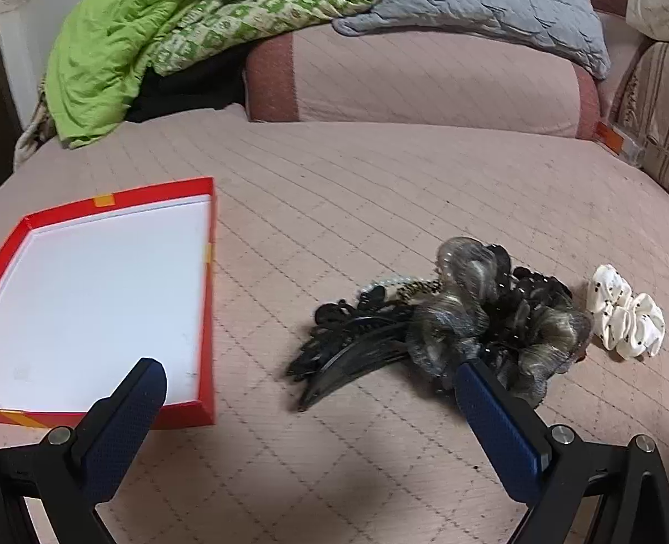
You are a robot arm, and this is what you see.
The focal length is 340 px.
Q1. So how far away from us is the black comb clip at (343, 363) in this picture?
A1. 18.8 centimetres.

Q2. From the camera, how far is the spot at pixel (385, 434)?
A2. 17.6 centimetres.

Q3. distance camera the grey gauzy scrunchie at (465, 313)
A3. 15.9 centimetres.

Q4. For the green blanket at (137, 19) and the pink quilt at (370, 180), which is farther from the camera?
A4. The green blanket.

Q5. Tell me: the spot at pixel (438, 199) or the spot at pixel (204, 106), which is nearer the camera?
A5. The spot at pixel (438, 199).

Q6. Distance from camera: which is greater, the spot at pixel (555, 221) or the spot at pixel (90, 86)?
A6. The spot at pixel (90, 86).

